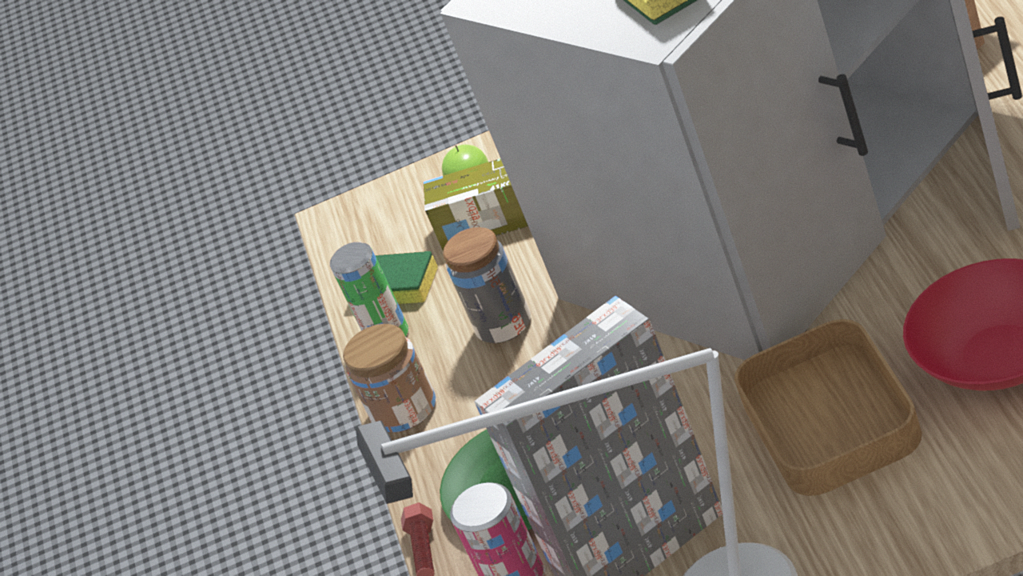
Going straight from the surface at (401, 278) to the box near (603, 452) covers 2.0 feet.
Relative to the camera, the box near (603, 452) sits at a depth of 7.9 feet.
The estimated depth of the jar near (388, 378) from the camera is 9.0 feet.
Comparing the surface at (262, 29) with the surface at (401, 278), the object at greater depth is the surface at (262, 29).
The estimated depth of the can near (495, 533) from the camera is 8.1 feet.
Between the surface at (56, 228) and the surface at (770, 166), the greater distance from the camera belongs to the surface at (56, 228).
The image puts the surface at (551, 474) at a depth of 7.8 feet.
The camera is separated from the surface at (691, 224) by 8.5 feet.
